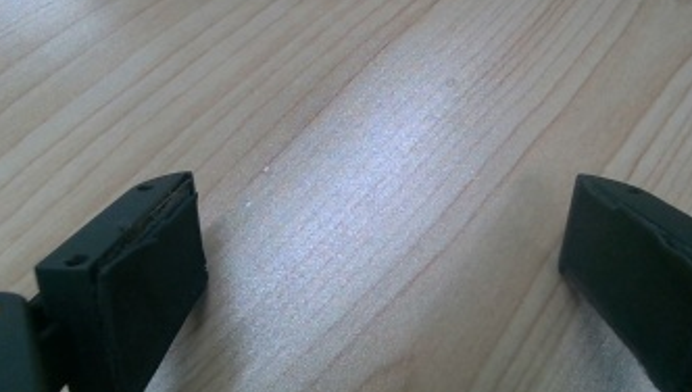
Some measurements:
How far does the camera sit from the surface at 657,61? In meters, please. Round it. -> 0.13 meters.
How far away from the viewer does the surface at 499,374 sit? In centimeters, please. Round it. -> 9 centimeters.
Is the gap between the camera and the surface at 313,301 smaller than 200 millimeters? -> Yep.
